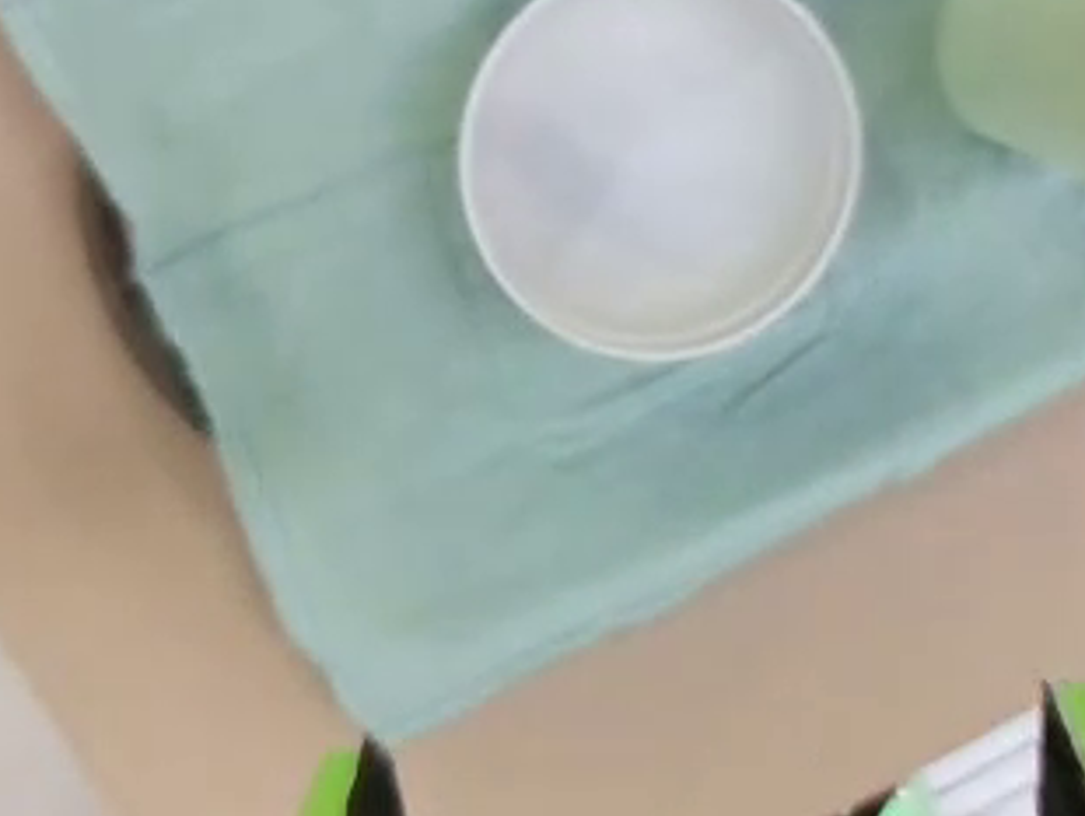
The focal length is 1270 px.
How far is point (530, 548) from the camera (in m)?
0.43
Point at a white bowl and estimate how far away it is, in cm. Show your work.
Pixel: (666, 131)
Edges: (460, 155), (859, 155)
Span in the image = 859 - 460 = 399 px
True span: about 12.0 cm
Depth = focal length * true span / span in the image = 1270 * 12.0 / 399 = 38.2 cm
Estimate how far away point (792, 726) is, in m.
0.48
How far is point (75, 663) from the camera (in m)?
0.39
